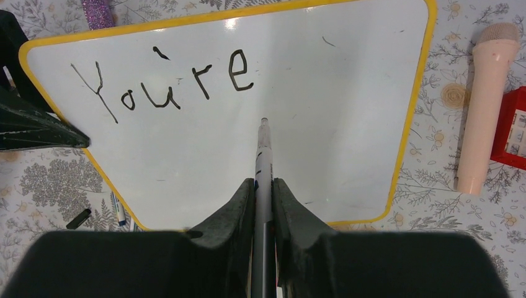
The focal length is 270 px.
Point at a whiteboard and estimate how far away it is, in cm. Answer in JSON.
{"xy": [333, 64], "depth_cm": 22.4}
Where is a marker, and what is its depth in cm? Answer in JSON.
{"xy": [263, 254], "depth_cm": 9.7}
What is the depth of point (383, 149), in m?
0.285
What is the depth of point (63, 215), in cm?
44.2
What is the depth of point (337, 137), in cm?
27.4
